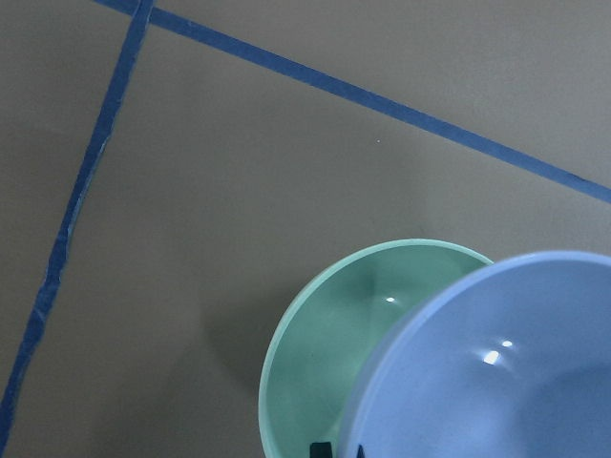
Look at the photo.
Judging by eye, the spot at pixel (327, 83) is 27.1 centimetres from the camera.
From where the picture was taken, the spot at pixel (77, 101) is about 24.7 centimetres away.
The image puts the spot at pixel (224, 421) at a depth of 26.6 centimetres.
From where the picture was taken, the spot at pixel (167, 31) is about 25.4 centimetres away.
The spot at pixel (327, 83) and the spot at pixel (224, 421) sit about 21.4 centimetres from each other.
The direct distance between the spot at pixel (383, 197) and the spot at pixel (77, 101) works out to 18.6 centimetres.
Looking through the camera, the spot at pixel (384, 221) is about 28.0 centimetres away.
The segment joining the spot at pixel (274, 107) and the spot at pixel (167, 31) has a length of 7.4 centimetres.
